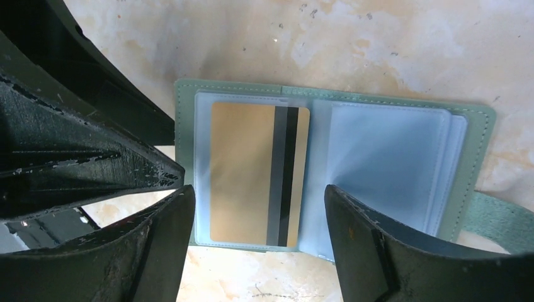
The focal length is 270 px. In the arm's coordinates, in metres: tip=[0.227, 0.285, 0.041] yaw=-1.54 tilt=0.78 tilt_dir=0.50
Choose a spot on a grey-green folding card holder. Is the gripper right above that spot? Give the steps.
Grey-green folding card holder: pixel (451, 127)
Spot straight below the gripper: (266, 185)
Error right in the picture ≈ 0.089 m
Error up in the picture ≈ 0.036 m
Picture right, in the arm's axes = (cos(yaw), sin(yaw)) = (cos(-1.54), sin(-1.54)) = (0.031, -1.000)
Picture up, in the arm's axes = (-sin(yaw), cos(yaw)) = (1.000, 0.031)
Move = error right · picture right + error up · picture up = 0.089 · (0.031, -1.000) + 0.036 · (1.000, 0.031) = (0.039, -0.088) m
Target = tip + move = (0.227, 0.285) + (0.039, -0.088) = (0.266, 0.197) m
Distance to move = √(0.039² + (-0.088)²) = 0.096 m
Lined up (within 0.02 m)? 0.096 ≥ 0.02, so no
